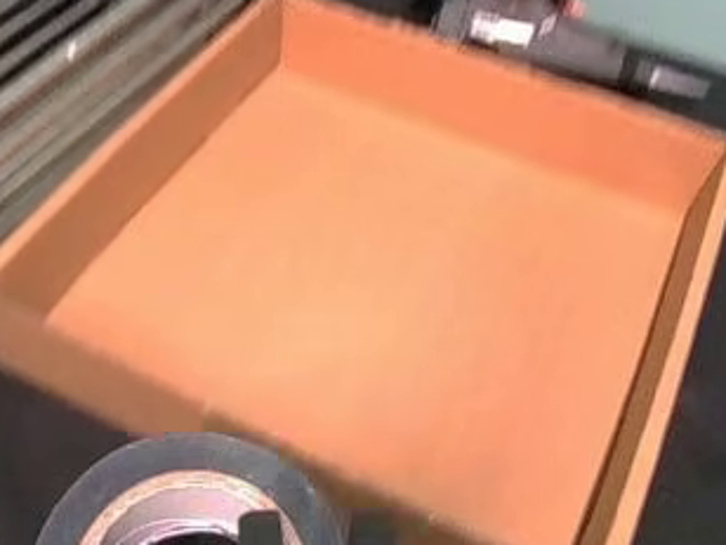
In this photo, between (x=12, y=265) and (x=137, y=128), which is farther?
(x=137, y=128)

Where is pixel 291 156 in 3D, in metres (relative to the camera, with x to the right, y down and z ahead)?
(-0.030, -0.048, 0.383)

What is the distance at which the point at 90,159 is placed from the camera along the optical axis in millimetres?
314

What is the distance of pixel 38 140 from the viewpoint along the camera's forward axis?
11.55 inches

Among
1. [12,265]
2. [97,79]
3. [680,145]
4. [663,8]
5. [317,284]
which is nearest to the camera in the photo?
[12,265]

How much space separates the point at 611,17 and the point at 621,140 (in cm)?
12.2

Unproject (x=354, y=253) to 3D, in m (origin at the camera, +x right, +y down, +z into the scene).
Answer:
(-0.004, -0.007, 0.349)

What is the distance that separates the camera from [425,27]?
46.1cm

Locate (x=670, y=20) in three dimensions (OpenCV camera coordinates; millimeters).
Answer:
(147, -121, 456)

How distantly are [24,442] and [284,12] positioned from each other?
21.9cm

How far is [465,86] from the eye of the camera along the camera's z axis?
1.274 feet

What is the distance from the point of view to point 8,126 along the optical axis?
27.9 centimetres

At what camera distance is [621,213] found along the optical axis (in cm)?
38.1

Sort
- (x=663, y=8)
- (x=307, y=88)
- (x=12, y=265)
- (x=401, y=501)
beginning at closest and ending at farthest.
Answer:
(x=401, y=501), (x=12, y=265), (x=307, y=88), (x=663, y=8)

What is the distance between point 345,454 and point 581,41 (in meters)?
0.229

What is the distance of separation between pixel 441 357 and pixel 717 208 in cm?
10.9

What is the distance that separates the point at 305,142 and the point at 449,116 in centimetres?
6.3

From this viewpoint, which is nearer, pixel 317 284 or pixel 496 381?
pixel 496 381

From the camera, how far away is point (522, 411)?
309 millimetres

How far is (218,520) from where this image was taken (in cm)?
18.8

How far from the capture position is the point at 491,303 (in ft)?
1.115

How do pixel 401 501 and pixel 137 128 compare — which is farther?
pixel 137 128

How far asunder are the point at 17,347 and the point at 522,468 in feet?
0.533
